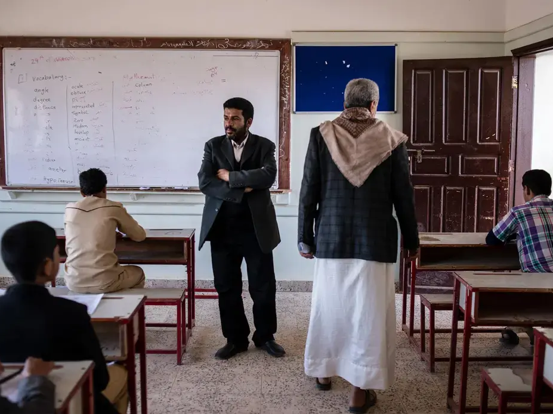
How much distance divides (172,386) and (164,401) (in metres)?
0.17

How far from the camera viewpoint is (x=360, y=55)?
443cm

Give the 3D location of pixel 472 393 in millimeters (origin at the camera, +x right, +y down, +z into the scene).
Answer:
(1011, 962, 2721)

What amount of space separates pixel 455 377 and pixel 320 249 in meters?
1.23

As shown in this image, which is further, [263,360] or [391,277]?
[263,360]

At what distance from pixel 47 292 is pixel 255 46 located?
11.0 ft

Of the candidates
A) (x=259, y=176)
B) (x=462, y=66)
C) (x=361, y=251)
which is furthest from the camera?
(x=462, y=66)

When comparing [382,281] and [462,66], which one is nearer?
[382,281]

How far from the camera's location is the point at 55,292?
2.29 metres

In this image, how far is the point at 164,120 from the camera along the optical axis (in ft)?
14.6

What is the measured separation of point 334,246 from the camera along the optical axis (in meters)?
2.37

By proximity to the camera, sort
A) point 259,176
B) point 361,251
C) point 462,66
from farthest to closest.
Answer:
point 462,66
point 259,176
point 361,251

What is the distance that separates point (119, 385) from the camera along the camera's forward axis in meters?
1.90

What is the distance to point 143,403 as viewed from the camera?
2313 millimetres

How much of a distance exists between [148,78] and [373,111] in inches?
102

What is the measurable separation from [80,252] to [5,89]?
98.8 inches

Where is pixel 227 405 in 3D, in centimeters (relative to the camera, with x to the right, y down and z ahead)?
(-24, 97, 256)

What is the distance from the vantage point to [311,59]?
442cm

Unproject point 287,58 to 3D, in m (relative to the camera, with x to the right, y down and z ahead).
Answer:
(0.09, -1.24, 4.39)

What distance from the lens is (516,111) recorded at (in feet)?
14.4

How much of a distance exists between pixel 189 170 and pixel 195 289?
102 centimetres

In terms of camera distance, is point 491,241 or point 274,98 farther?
point 274,98

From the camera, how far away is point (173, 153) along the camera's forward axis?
177 inches
